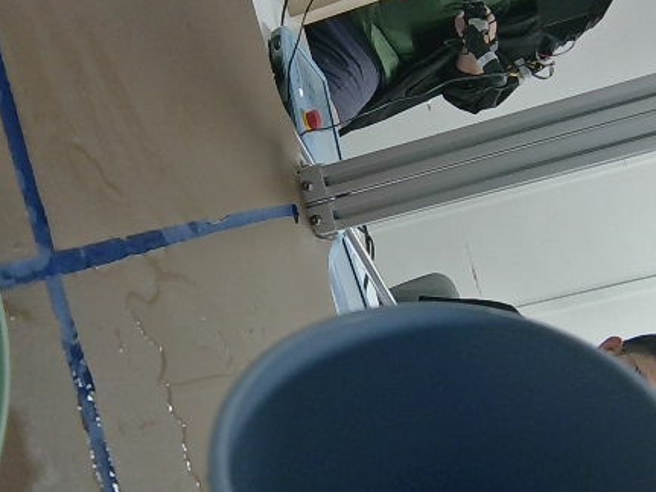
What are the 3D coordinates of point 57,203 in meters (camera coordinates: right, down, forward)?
(-0.112, -0.018, 0.298)

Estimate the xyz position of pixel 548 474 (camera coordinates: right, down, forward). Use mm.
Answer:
(46, 48, 148)

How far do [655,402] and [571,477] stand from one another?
2.3cm

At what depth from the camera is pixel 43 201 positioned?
0.289 m

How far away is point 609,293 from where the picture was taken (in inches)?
96.52

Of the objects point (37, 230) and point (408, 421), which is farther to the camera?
point (37, 230)

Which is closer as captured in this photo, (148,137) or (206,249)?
(148,137)

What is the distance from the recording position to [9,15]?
296 millimetres

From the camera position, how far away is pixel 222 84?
52.6 cm

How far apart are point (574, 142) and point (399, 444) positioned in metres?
0.483

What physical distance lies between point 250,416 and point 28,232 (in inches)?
6.95

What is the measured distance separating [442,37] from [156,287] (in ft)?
4.469

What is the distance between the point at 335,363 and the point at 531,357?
0.042 m

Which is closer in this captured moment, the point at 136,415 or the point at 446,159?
the point at 136,415

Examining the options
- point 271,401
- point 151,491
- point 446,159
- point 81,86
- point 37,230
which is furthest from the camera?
point 446,159

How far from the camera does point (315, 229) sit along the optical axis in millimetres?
639

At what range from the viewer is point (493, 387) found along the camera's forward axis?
0.153m

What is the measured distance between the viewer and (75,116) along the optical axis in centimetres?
32.6

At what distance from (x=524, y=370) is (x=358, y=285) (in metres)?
0.951

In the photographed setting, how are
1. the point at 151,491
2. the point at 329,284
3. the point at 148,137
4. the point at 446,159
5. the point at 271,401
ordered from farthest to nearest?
the point at 329,284, the point at 446,159, the point at 148,137, the point at 151,491, the point at 271,401

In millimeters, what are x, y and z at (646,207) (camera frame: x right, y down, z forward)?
(1106, -131, 2391)

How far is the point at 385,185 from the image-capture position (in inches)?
24.48

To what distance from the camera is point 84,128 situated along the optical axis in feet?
1.086
